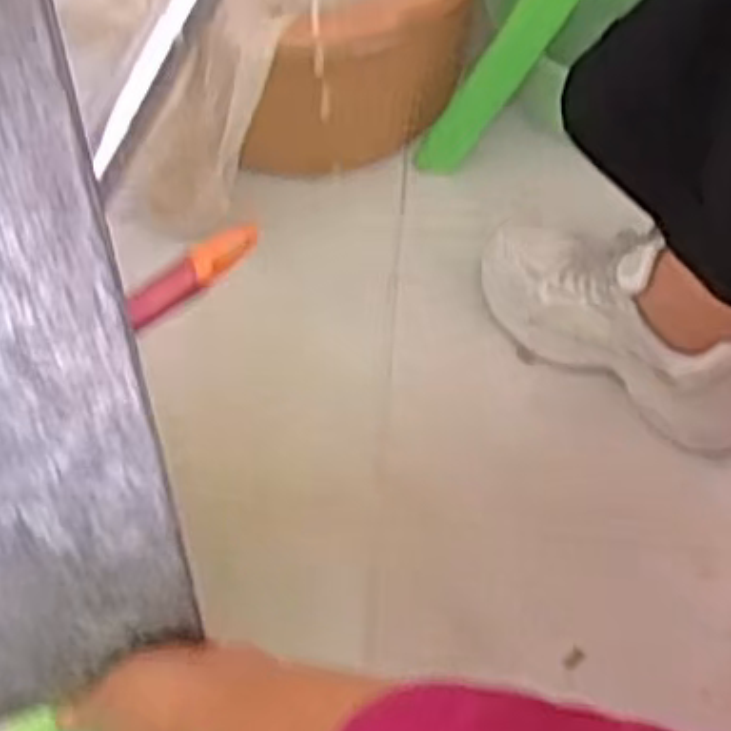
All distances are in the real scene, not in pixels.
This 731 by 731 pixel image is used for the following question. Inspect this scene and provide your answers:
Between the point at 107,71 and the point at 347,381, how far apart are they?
0.321 m

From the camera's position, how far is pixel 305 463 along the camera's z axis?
35.20 inches

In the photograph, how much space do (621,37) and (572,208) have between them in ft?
1.019

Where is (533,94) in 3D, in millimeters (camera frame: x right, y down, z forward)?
(149, -242, 1031)

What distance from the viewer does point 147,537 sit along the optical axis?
53.9 centimetres

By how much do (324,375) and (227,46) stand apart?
27.9 cm

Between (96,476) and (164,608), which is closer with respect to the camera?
(96,476)

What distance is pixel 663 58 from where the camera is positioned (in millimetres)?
723

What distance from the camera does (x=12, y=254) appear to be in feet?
1.393

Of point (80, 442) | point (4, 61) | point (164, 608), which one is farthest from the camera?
point (164, 608)

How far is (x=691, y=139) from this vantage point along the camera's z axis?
0.743 meters

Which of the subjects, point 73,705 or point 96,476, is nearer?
point 96,476

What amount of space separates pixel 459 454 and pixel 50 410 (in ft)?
1.621

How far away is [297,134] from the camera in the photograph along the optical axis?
105.8 cm

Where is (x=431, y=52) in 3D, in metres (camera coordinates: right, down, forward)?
(0.057, -0.276, 1.014)

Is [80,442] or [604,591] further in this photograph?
[604,591]

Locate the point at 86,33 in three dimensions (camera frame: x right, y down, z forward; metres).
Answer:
(-0.224, -0.266, 0.899)

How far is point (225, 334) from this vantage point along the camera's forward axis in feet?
3.161

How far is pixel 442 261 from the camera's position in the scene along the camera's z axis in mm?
1037

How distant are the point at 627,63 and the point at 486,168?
0.334 metres

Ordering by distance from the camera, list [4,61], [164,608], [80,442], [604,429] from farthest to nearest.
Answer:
[604,429], [164,608], [80,442], [4,61]

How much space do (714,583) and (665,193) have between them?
11.67 inches

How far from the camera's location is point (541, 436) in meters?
0.933
